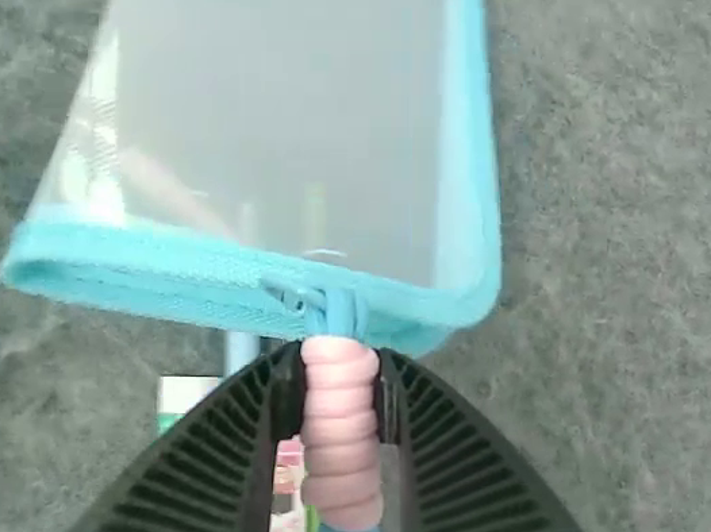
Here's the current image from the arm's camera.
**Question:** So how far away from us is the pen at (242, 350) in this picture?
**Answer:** 0.211 m

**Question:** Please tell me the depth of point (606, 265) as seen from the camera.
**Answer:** 0.255 m

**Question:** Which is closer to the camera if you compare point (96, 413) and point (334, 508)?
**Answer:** point (334, 508)

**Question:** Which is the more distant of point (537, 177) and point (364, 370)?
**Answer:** point (537, 177)

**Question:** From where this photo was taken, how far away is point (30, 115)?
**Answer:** 0.223 m

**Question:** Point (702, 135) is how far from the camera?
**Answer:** 0.276 m

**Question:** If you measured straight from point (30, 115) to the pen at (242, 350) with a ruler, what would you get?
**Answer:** 0.114 m

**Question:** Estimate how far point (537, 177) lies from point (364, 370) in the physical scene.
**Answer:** 0.158 m

